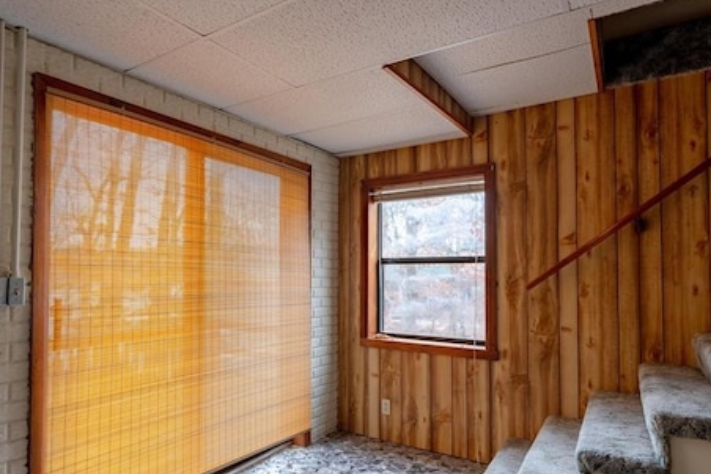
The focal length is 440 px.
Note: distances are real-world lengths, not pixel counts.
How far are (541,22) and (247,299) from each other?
215 cm

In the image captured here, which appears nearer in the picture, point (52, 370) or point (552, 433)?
point (52, 370)

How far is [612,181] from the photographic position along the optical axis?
2.78m

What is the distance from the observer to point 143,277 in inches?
85.5

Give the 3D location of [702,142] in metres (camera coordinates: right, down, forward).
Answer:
(1.84, -0.50, 2.60)

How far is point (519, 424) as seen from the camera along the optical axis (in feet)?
9.58

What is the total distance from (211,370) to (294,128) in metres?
1.70

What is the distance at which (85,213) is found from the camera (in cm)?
195

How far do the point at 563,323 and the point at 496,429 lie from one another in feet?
2.74

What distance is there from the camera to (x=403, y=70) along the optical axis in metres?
2.30

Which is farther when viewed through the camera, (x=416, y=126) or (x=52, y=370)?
(x=416, y=126)

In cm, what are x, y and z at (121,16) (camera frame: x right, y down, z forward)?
(-93, -87, 172)

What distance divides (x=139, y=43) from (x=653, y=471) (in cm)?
275

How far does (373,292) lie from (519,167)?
1397 mm

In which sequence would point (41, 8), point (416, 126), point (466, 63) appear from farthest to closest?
point (416, 126), point (466, 63), point (41, 8)

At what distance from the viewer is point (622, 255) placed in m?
2.72

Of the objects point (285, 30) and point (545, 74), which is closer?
point (285, 30)

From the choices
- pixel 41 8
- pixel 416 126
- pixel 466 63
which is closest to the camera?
pixel 41 8

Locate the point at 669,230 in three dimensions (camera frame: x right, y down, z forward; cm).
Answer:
(172, -2, 262)

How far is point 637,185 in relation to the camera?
2716 millimetres

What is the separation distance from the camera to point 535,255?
9.72 ft

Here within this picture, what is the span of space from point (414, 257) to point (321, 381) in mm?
1234

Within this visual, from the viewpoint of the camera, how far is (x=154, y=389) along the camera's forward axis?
219 cm
